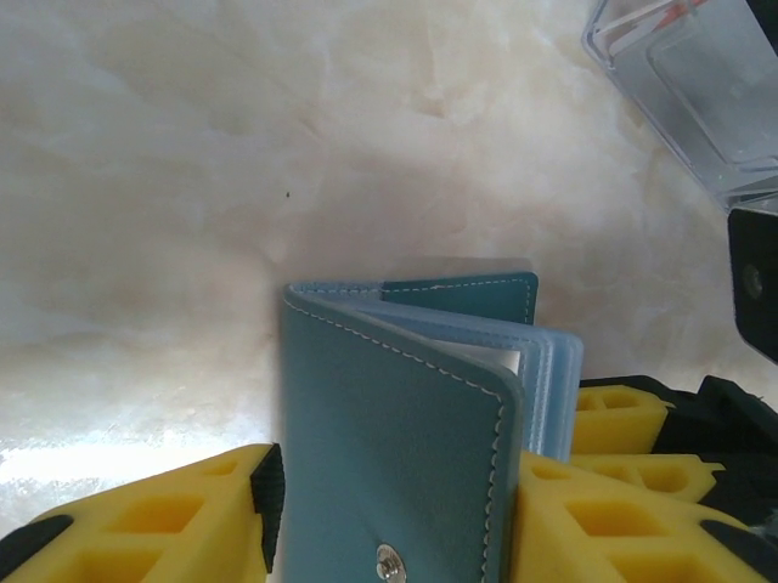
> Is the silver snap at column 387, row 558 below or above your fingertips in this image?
below
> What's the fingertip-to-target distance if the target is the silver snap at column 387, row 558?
19 mm
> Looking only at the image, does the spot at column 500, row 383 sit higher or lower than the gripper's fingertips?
higher
